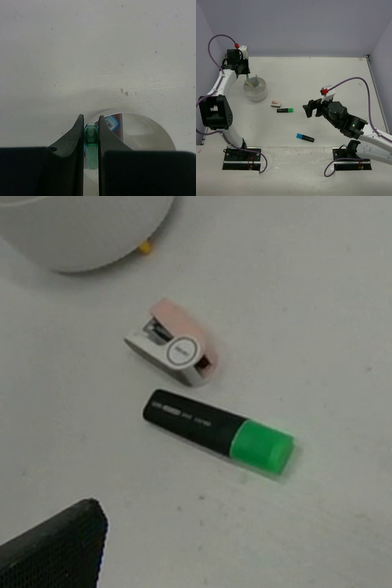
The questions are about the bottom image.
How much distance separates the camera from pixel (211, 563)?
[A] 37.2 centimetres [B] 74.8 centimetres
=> [A] 37.2 centimetres
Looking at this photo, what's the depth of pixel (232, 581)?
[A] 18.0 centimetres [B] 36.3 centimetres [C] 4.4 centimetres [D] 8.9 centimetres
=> [B] 36.3 centimetres
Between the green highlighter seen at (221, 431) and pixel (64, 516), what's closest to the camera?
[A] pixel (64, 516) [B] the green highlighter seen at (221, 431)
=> [A] pixel (64, 516)
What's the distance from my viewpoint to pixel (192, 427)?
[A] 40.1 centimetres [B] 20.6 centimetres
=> [A] 40.1 centimetres
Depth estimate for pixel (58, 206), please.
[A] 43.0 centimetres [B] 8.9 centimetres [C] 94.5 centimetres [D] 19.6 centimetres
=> [A] 43.0 centimetres
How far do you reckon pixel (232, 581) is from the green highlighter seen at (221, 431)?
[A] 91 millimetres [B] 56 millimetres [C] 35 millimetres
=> [A] 91 millimetres
